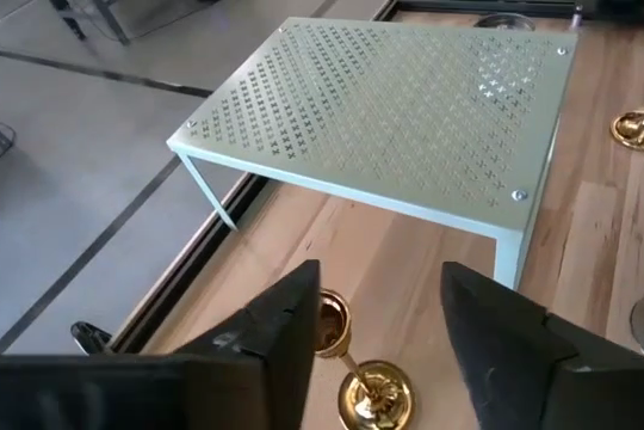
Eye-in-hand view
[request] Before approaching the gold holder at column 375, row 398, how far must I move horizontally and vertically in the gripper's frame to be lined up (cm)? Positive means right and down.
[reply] 1.3, 20.1
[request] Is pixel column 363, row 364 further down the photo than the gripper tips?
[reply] yes
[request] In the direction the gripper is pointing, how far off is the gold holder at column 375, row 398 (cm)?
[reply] 16.0
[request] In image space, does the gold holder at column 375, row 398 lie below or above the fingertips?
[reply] below
